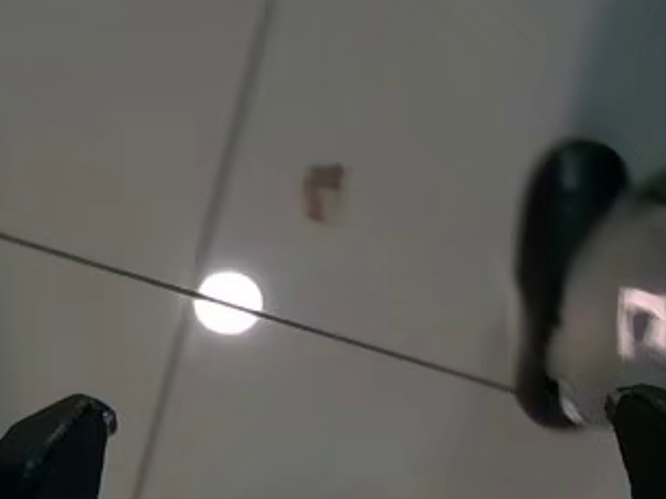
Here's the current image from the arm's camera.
depth from camera for the surface at (x=60, y=276) -> 63.4 centimeters
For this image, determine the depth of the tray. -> The camera can't see the tray from here.
